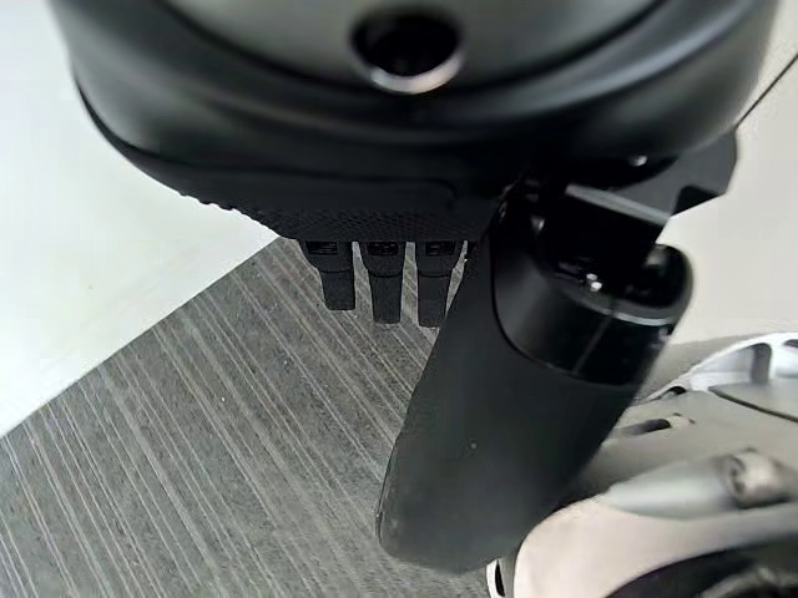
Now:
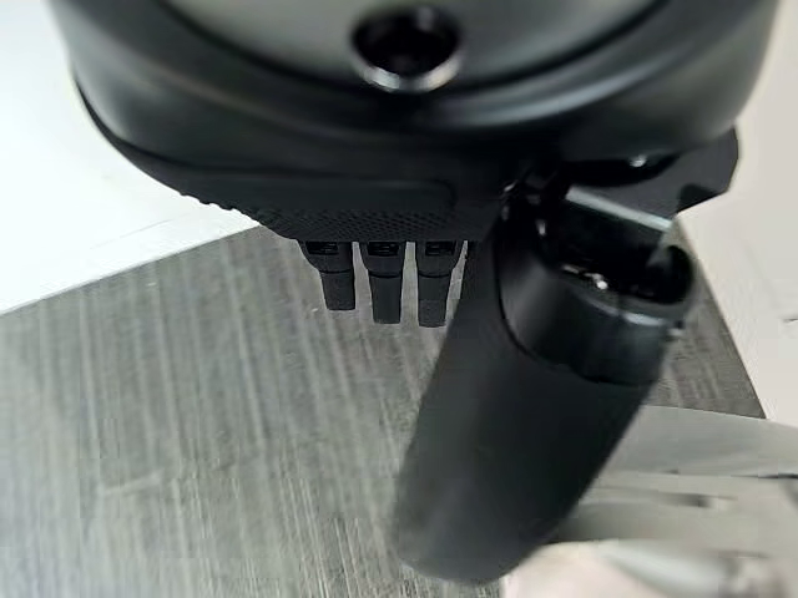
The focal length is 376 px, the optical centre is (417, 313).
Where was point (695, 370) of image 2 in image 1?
hidden
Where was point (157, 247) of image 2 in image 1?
[28, 400]
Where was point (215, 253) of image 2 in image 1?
[96, 383]
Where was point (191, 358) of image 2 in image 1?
[103, 504]
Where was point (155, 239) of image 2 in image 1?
[22, 393]
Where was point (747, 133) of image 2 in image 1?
hidden
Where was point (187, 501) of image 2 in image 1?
out of view
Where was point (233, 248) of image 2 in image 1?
[115, 370]
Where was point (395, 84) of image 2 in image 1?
moved
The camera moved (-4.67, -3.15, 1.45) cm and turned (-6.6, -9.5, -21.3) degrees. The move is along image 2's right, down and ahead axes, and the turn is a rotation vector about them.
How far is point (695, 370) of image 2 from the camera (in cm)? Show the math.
Same point in image 1: hidden, so can't triangulate
Estimated depth ≈ 50.1 cm
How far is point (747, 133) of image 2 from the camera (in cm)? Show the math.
Same point in image 1: hidden, so can't triangulate
Estimated depth ≈ 40.6 cm
